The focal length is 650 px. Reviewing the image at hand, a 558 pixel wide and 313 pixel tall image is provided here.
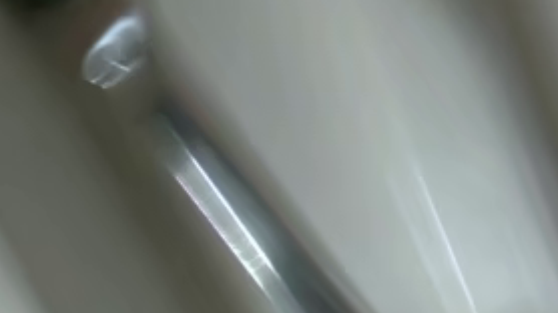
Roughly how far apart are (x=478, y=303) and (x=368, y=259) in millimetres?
34

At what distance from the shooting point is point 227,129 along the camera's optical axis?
0.577 feet

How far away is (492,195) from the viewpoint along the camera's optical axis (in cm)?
18.3

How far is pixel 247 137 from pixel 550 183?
0.084 meters

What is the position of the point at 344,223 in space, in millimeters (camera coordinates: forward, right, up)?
(184, 18, -18)

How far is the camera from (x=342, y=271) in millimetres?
187

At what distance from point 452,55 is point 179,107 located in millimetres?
74

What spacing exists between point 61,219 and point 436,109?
0.345ft

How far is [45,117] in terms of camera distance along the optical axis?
0.169 meters

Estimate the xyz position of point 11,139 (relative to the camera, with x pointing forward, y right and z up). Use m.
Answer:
(0.168, -0.071, 0.005)

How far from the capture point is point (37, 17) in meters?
0.164

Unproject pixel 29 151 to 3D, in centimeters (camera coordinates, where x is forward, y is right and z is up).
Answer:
(17.0, -6.6, 0.1)

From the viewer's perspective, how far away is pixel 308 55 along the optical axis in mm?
173

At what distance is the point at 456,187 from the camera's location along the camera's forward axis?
0.182m

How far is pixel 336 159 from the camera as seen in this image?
17.9 cm

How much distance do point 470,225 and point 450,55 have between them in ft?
0.156

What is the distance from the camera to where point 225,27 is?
171 mm

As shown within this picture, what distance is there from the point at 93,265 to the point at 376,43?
9.7 centimetres
